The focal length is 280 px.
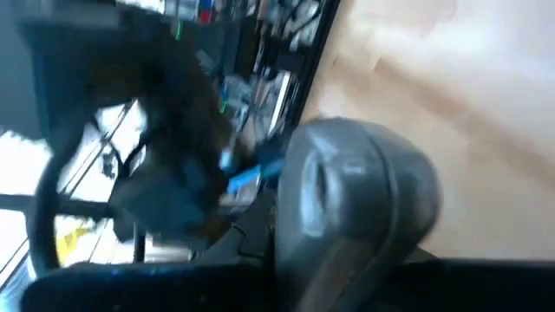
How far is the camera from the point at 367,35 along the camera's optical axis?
1.029ft

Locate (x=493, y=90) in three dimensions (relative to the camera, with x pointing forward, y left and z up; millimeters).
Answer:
(162, -127, 37)

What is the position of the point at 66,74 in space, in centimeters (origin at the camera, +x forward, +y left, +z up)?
(12.0, 9.1, 3.5)

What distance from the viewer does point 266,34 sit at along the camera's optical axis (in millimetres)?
425

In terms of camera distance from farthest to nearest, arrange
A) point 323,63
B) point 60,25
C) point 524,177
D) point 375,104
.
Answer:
1. point 323,63
2. point 375,104
3. point 524,177
4. point 60,25

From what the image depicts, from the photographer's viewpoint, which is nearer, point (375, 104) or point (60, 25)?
point (60, 25)

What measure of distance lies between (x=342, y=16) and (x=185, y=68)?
28.4 cm

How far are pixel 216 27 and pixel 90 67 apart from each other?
29.8 cm

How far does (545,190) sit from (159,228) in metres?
0.20

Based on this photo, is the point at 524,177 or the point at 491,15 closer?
the point at 524,177

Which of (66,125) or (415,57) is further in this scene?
(415,57)

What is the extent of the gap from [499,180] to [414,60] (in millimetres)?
123

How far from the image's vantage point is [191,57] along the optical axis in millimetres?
193

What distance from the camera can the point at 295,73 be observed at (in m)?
0.46

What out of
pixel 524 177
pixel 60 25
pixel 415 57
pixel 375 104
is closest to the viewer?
pixel 60 25

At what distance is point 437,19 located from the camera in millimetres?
212

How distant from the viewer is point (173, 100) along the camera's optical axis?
18.1 cm

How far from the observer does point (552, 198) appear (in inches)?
5.04

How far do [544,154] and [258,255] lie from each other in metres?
0.15

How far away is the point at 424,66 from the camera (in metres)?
0.22

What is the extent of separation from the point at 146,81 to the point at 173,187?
6.3cm

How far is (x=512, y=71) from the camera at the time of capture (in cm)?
15.3

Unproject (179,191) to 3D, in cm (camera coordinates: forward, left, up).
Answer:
(15.4, 5.3, -2.0)
